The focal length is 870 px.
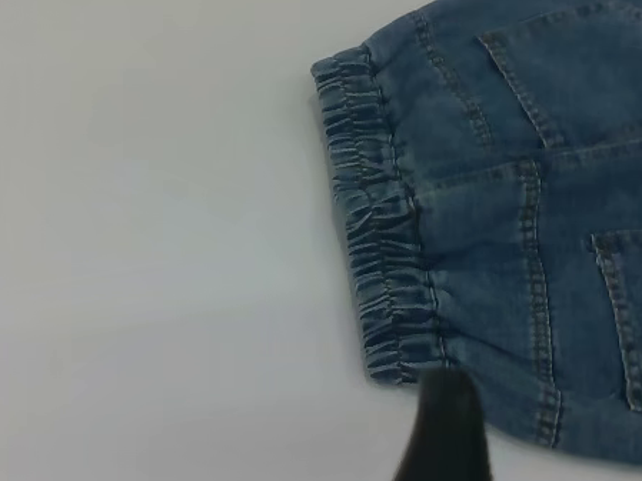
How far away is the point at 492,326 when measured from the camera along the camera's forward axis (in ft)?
1.568

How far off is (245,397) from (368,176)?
6.19 inches

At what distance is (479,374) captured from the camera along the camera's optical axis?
0.460 meters

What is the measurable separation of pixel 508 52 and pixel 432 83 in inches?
2.48

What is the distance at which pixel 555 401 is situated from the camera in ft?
1.481

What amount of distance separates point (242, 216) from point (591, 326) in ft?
0.712

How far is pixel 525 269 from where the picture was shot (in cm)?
49.9

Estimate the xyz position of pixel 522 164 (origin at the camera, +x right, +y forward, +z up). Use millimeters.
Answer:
(124, 537, 47)

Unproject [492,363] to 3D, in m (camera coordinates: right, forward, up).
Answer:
(0.091, 0.463, -0.066)

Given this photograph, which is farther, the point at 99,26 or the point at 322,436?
the point at 99,26

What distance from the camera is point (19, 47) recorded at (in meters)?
0.643

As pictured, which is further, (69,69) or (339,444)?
(69,69)

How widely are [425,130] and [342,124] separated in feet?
0.177

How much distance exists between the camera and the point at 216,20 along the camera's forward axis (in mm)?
649

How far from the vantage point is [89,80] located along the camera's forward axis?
619 mm

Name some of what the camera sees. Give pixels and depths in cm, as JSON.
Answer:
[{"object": "waistband", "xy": [382, 244], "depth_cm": 50.7}]

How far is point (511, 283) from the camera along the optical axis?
0.494 meters
